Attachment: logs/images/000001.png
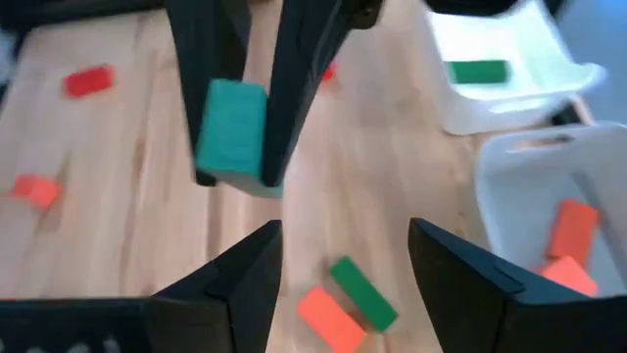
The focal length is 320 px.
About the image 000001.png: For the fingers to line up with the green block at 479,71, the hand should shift 190 mm right.
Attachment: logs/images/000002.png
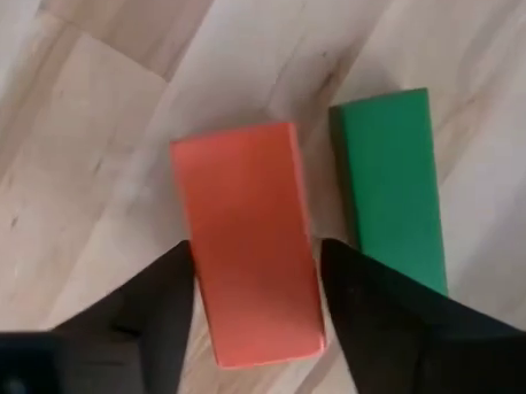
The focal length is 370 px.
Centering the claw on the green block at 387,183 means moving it 34 mm right and 22 mm up.
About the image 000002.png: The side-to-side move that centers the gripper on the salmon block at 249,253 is 5 mm left.
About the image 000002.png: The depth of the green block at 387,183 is 103 mm.
